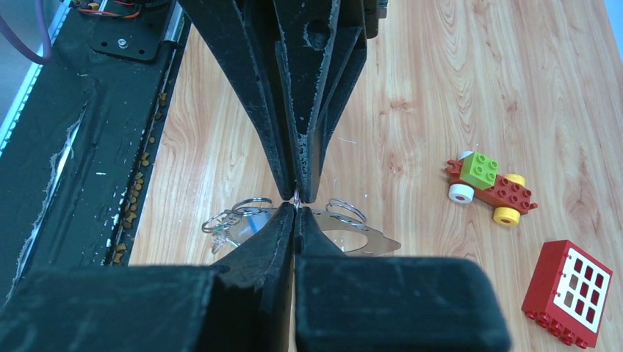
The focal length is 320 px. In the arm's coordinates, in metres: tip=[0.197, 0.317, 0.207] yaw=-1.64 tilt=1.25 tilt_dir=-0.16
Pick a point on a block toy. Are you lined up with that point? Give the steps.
Block toy: pixel (563, 304)
Where the gripper would land if lowered straight down: (258, 255)
Offset right in the image ≈ 0.327 m
Offset up in the image ≈ -0.050 m
Image right, in the arm's axes = (cos(yaw), sin(yaw)) = (cos(-1.64), sin(-1.64)) = (-0.069, -0.998)
Image up, in the arm's axes = (-sin(yaw), cos(yaw)) = (0.998, -0.069)
Move = offset right × image right + offset up × image up = 0.327 × (-0.069, -0.998) + (-0.050) × (0.998, -0.069) = (-0.072, -0.323) m
Goal = tip + move = (0.197, 0.317) + (-0.072, -0.323) = (0.125, -0.006) m
Length of the move = √((-0.072)² + (-0.323)²) = 0.331 m
Lined up (within 0.02 m)? 0.331 ≥ 0.02, so no
